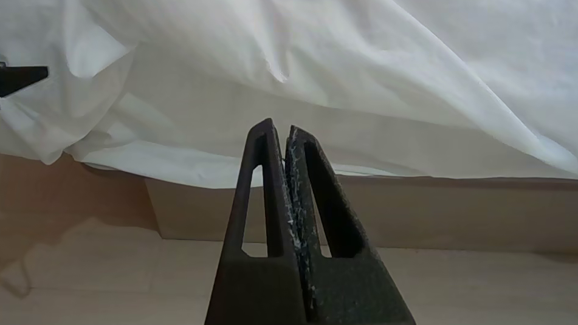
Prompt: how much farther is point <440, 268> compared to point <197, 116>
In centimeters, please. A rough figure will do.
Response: Around 31 cm, I think.

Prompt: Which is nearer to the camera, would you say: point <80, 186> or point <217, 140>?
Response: Point <217, 140>.

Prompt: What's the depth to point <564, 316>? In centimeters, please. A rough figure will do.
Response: The camera is 79 cm from point <564, 316>.

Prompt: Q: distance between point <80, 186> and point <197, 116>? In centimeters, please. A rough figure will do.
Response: I get 58 cm.

